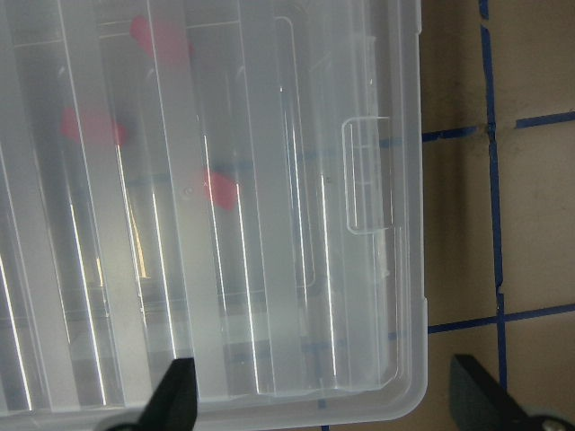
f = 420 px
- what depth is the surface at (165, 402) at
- It's 11.5 cm away.
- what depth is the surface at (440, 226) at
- It's 50.5 cm away.
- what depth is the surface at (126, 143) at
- It's 38.8 cm away.
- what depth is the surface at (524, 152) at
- It's 49.2 cm away.
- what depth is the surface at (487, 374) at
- It's 12.8 cm away.
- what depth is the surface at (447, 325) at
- It's 52.7 cm away.
